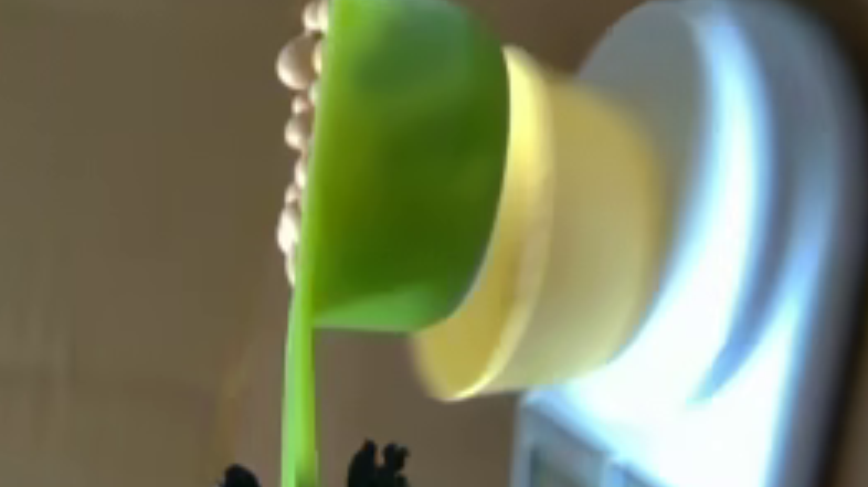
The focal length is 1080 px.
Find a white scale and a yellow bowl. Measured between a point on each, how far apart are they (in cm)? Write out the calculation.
White scale: pixel (667, 445), depth ≈ 33.9 cm
Yellow bowl: pixel (548, 313), depth ≈ 31.8 cm
Difference across the image ≈ 6.2 cm
Depth difference = 33.9 − 31.8 = 2.1 cm
Distance = √(difference across the image² + depth difference²) = √(6.2² + 2.1²) = 6.5 cm
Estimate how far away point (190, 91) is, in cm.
112.2
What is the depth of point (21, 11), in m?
1.08
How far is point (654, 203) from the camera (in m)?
0.33
